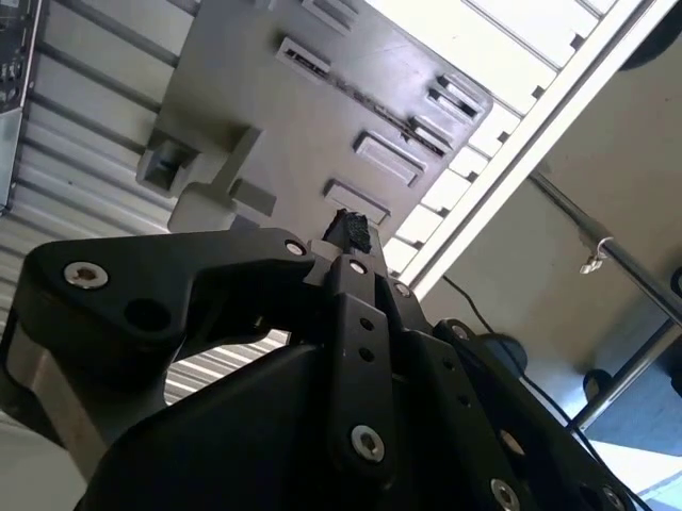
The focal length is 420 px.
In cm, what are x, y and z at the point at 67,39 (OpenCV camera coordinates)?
(-19.6, -15.5, 30.0)

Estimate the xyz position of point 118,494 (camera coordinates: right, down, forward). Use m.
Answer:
(-0.026, 0.028, 0.048)

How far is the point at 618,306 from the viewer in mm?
1489

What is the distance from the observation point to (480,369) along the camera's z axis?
0.336 feet

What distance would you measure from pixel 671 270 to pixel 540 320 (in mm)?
446

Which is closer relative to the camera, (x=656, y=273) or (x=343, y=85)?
(x=343, y=85)

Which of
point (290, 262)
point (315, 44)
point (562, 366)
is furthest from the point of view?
point (562, 366)

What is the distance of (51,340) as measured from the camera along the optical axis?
6.6cm

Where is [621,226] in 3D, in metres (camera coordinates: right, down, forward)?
(0.877, -0.089, 1.299)

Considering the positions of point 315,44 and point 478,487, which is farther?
point 315,44

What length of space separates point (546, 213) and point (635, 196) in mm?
261

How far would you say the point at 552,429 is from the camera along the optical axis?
0.088 m

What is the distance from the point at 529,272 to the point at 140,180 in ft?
4.388

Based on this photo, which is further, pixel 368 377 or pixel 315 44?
pixel 315 44

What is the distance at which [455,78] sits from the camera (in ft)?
1.000

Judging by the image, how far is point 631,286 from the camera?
1441mm

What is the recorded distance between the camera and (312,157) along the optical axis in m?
0.341

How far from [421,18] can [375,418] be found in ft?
0.996

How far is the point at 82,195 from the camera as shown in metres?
0.365

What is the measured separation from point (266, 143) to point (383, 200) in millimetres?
108

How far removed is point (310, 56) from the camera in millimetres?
289

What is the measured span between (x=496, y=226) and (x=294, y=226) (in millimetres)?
1057

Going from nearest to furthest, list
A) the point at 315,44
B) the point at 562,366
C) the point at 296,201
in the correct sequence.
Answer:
the point at 315,44
the point at 296,201
the point at 562,366
